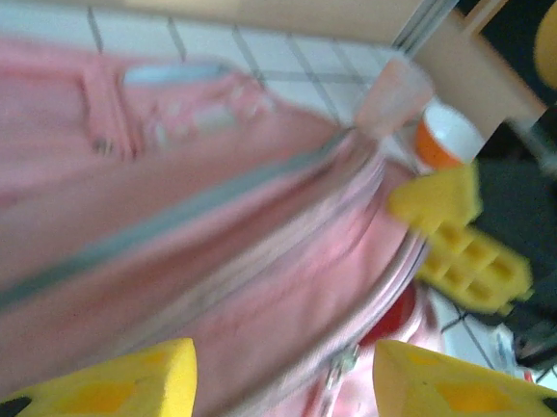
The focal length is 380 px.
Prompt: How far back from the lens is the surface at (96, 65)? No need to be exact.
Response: 35 centimeters

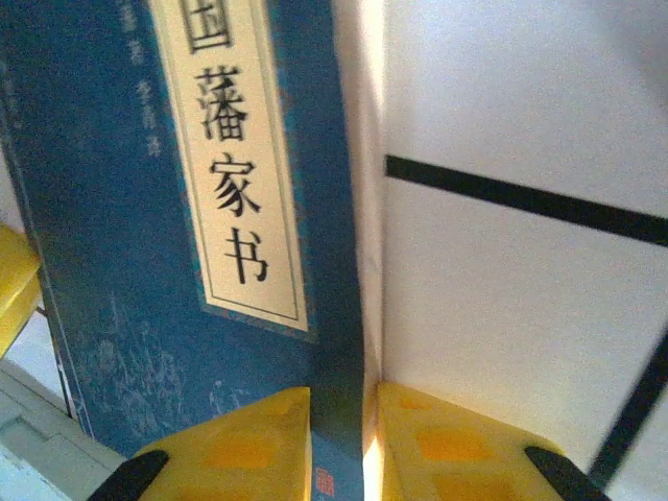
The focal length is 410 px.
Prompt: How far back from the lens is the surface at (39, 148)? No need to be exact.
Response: 13 centimeters

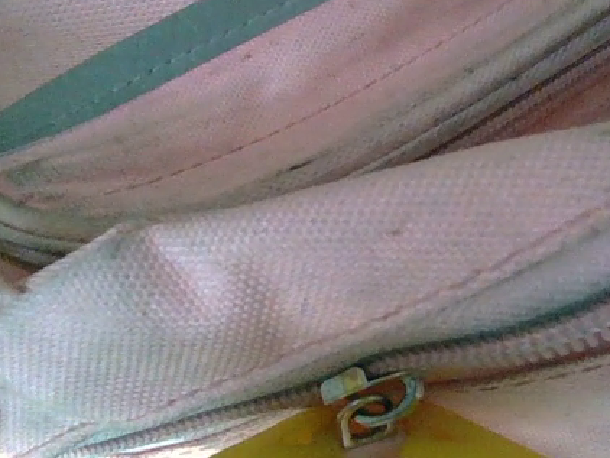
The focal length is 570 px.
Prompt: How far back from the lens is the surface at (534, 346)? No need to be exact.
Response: 8 centimeters

